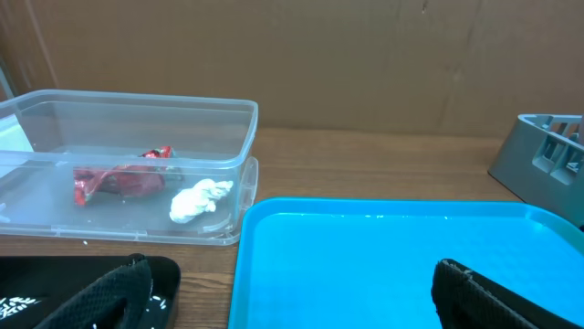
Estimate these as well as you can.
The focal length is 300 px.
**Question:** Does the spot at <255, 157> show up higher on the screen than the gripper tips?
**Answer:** Yes.

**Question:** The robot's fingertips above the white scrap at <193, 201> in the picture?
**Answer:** No.

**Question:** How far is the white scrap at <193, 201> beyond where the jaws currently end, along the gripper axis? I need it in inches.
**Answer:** 7.4 inches.

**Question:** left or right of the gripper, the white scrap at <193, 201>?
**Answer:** Left.

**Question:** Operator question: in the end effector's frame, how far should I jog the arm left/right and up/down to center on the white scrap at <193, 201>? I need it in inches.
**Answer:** Left: 4.0 inches, down: 3.8 inches.

